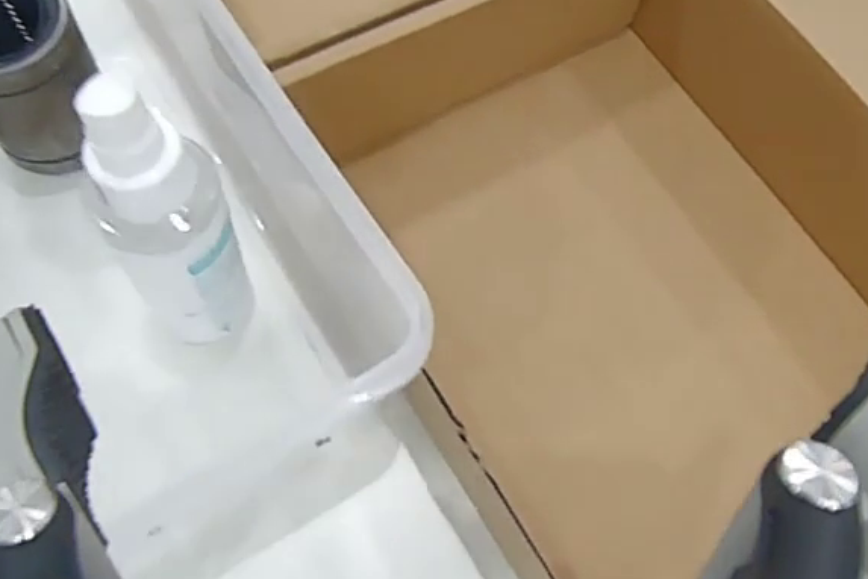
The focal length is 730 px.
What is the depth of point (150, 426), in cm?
28.2
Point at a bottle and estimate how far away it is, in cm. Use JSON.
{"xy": [167, 214], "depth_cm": 20.4}
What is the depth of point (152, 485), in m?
0.27
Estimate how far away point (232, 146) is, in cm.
32.2
